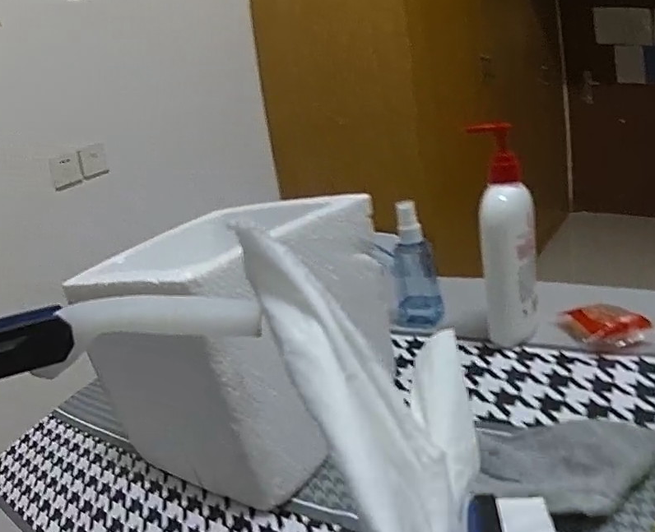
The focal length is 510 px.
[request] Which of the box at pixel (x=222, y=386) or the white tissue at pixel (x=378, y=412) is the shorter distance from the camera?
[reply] The white tissue.
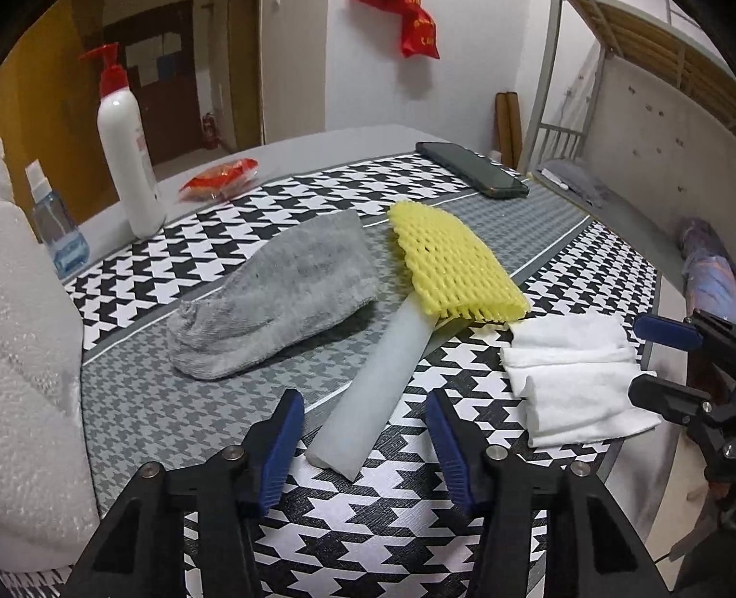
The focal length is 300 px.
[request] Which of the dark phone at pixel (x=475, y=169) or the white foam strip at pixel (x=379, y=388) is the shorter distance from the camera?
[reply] The white foam strip.
